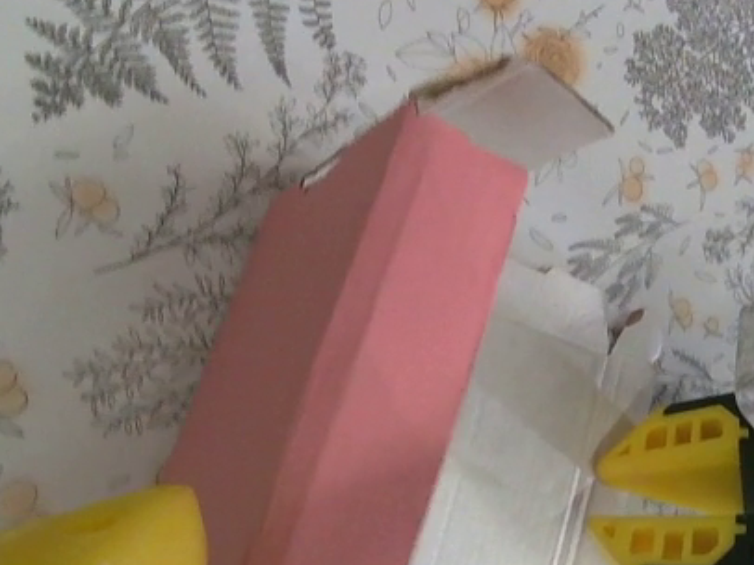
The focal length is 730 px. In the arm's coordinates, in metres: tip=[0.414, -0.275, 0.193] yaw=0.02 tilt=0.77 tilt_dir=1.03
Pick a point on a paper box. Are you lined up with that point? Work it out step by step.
Paper box: pixel (316, 432)
Spot straight below the gripper: (393, 481)
Gap right in the picture ≈ -0.013 m
Gap up in the picture ≈ 0.008 m
Picture right, in the arm's axes = (cos(yaw), sin(yaw)) = (cos(0.02), sin(0.02)) = (1.000, 0.020)
Picture up, in the arm's axes = (-sin(yaw), cos(yaw)) = (-0.020, 1.000)
Move = gap right × picture right + gap up × picture up = -0.013 × (1.000, 0.020) + 0.008 × (-0.020, 1.000) = (-0.013, 0.008) m
Target = tip + move = (0.414, -0.275) + (-0.013, 0.008) = (0.401, -0.267) m
Distance to move = √((-0.013)² + 0.008²) = 0.015 m
Lined up (within 0.02 m)? 0.015 < 0.02, so yes
